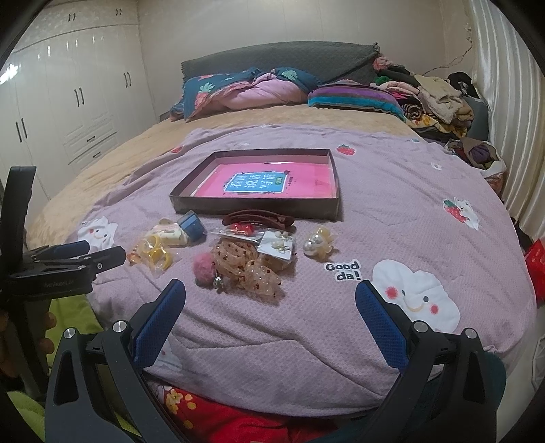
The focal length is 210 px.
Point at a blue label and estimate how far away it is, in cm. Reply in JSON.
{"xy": [248, 182], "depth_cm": 43.5}
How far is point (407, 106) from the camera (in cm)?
116.3
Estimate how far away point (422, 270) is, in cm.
22.3
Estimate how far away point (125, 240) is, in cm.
33.4
